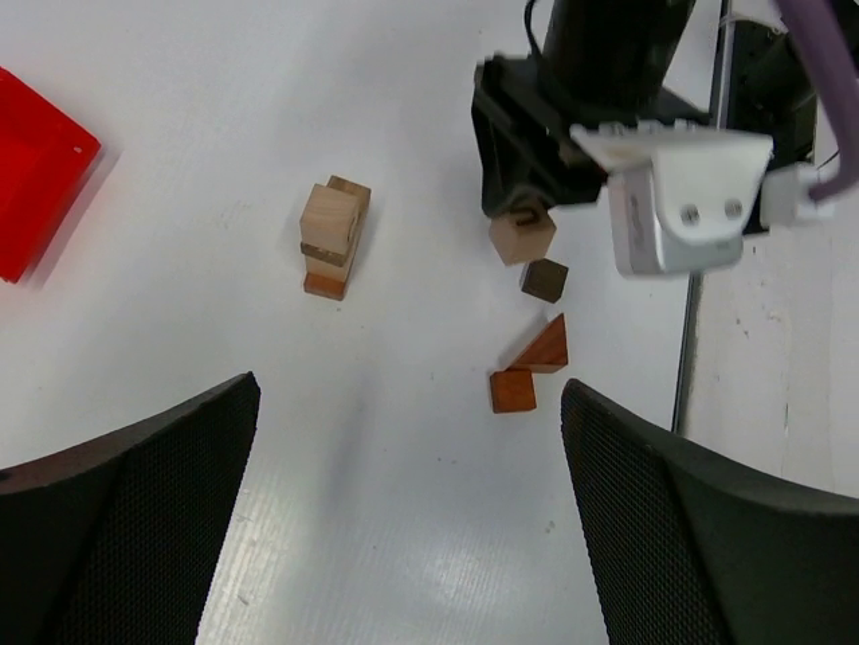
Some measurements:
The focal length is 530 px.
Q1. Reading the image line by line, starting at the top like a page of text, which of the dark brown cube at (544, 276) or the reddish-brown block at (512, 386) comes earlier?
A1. The dark brown cube

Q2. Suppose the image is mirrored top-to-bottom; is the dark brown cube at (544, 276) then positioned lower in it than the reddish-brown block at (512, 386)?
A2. Yes

